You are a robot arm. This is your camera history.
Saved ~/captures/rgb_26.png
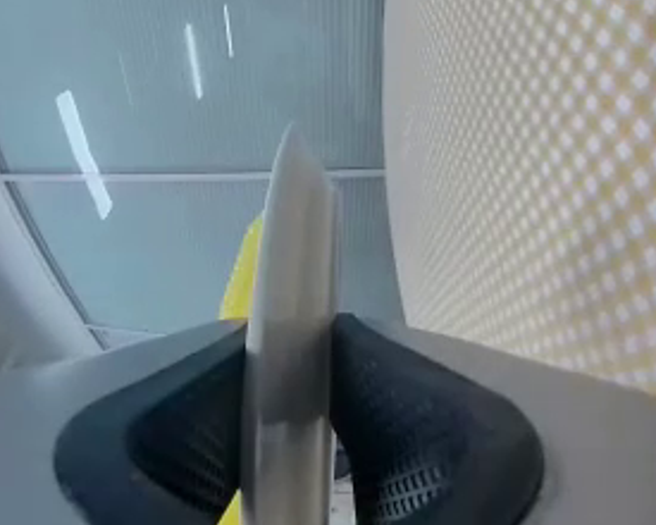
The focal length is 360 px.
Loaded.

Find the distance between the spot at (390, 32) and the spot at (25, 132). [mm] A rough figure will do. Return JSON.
{"answer_mm": 1400}
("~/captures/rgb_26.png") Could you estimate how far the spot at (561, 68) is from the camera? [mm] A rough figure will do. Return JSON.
{"answer_mm": 216}
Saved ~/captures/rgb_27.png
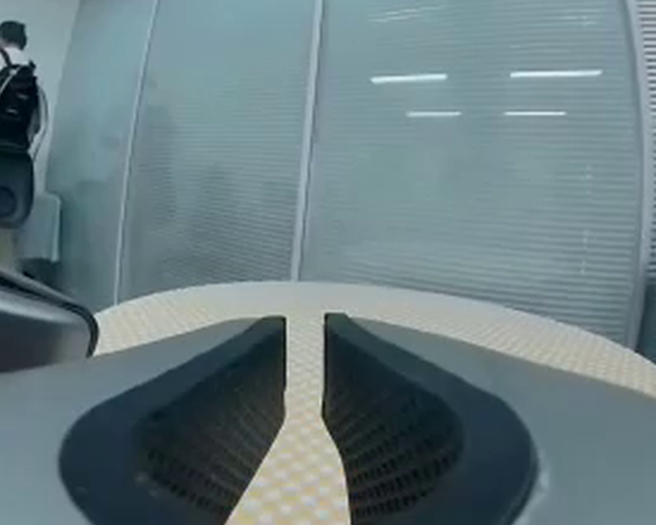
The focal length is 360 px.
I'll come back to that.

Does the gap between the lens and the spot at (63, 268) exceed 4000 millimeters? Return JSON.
{"answer": false}
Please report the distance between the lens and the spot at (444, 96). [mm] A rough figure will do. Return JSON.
{"answer_mm": 1007}
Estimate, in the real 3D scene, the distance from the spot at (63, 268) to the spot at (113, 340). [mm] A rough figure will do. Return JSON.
{"answer_mm": 2066}
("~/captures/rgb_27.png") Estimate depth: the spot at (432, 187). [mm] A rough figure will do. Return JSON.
{"answer_mm": 1076}
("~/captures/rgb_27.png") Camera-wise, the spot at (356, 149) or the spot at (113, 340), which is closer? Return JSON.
{"answer": "spot at (113, 340)"}
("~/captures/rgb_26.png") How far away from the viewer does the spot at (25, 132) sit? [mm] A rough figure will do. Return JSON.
{"answer_mm": 1081}
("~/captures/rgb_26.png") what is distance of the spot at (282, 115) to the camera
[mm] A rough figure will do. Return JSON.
{"answer_mm": 1079}
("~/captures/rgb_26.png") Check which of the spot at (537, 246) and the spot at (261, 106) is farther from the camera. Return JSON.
{"answer": "spot at (261, 106)"}
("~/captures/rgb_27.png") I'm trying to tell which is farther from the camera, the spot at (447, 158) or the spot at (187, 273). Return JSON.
{"answer": "spot at (187, 273)"}
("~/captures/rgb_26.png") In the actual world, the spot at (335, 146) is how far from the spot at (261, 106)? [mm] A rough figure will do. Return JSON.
{"answer_mm": 287}
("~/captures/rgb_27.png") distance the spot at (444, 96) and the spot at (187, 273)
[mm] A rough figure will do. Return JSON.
{"answer_mm": 1256}
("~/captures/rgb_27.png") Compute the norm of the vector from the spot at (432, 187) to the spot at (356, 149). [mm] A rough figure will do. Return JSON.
{"answer_mm": 282}
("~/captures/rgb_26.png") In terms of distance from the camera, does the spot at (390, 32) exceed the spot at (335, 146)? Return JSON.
{"answer": false}
